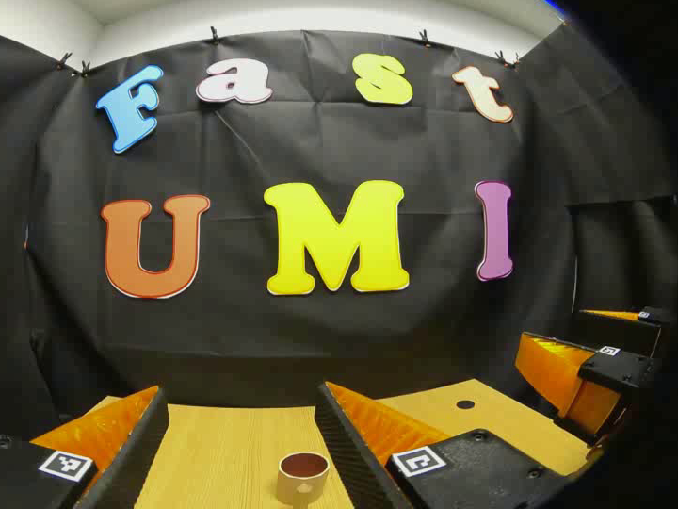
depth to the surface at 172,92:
68cm
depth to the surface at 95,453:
5cm
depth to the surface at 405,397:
68cm
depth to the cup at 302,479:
28cm
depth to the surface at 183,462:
34cm
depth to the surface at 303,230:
69cm
